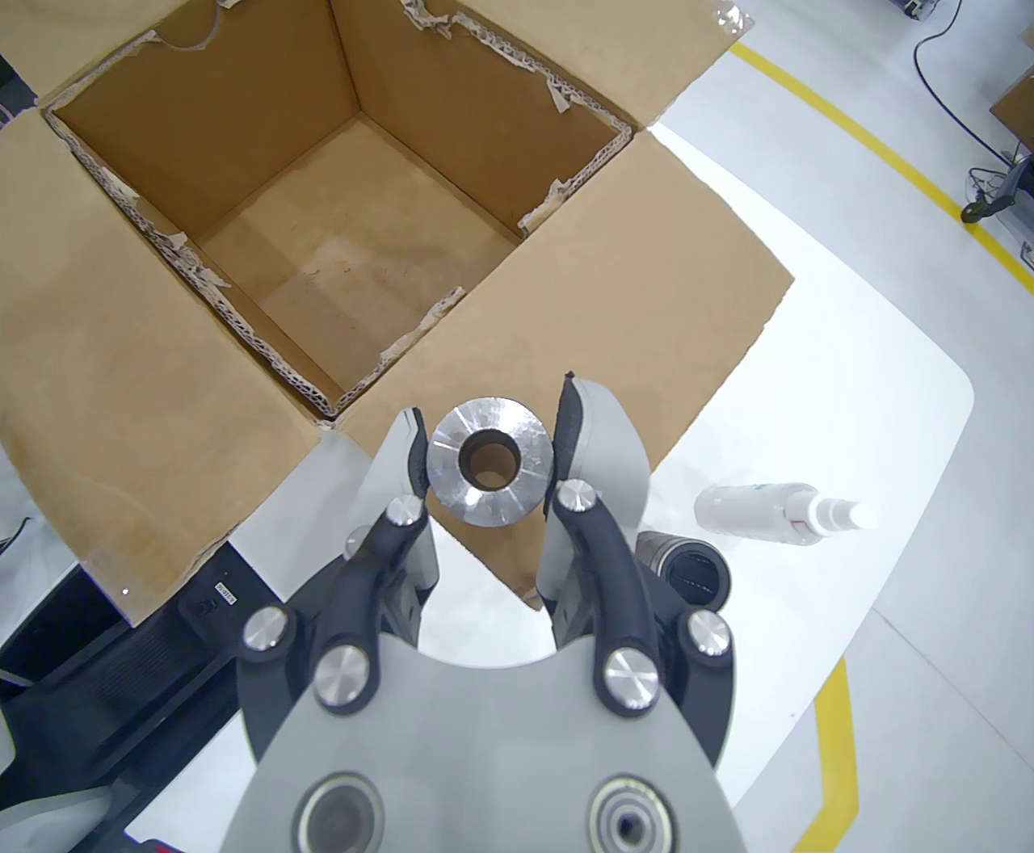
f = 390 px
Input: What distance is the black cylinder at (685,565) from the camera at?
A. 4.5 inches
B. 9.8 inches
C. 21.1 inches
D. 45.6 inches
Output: B.
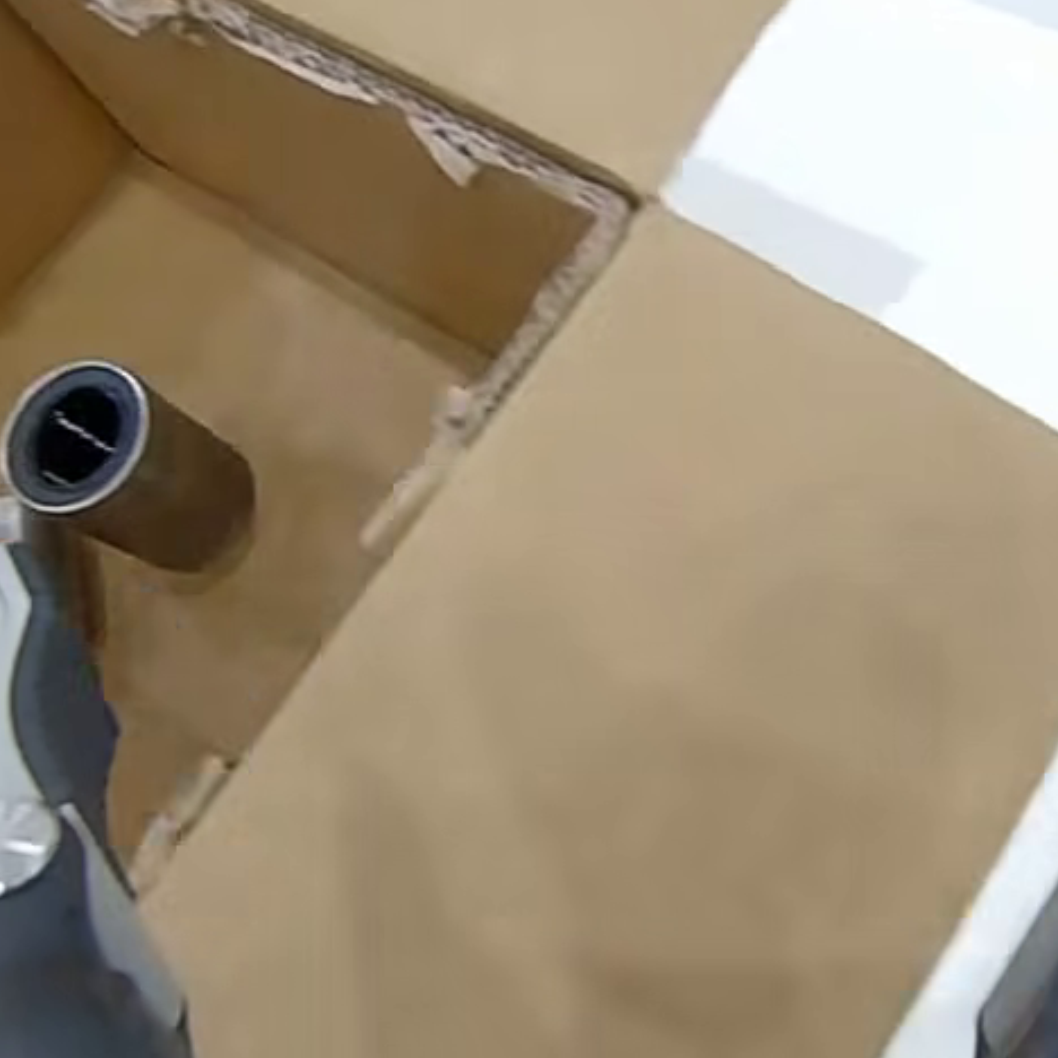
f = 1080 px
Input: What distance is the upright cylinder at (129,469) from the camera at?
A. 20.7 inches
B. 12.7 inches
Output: B.
